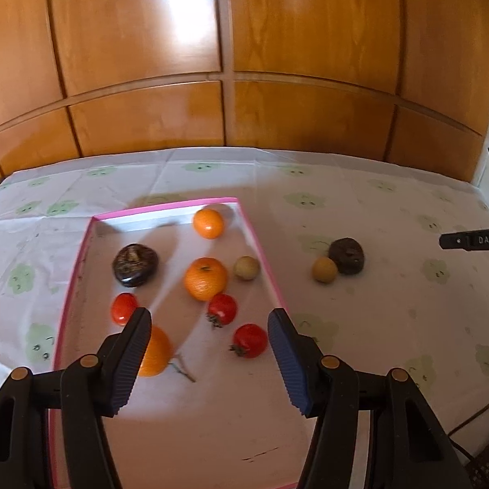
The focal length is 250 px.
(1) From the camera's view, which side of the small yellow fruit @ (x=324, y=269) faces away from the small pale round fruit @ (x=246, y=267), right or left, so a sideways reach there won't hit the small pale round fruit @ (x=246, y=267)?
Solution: right
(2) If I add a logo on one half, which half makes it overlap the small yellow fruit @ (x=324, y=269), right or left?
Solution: right
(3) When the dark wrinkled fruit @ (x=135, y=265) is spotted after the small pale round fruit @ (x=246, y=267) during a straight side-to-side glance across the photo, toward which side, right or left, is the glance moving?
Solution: left
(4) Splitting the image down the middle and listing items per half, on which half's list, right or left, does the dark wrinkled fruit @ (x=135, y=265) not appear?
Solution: right
